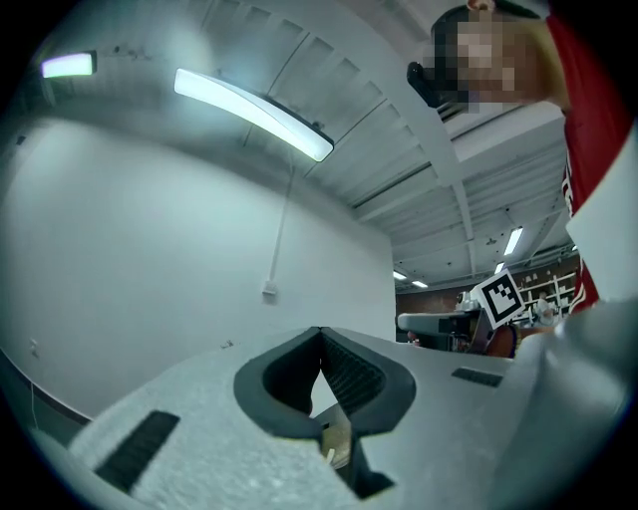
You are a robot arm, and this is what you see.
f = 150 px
From where the picture was taken, the point at <295, 240> is about 133 centimetres away.
The distance between the lens and the point at <284, 301> is 111 centimetres.
The estimated depth of the point at <216, 327> from the camera is 77 centimetres.
The point at <442, 307> lies at a distance from the point at <380, 259> of about 493 centimetres.
The point at <442, 307> sits 467 centimetres from the camera.
From the lens, the point at <289, 181> is about 146 centimetres away.
From the viewpoint of this photo, the point at <380, 259> is 221 centimetres away.
From the point at <216, 327> to the point at <295, 240> it is 90 centimetres.
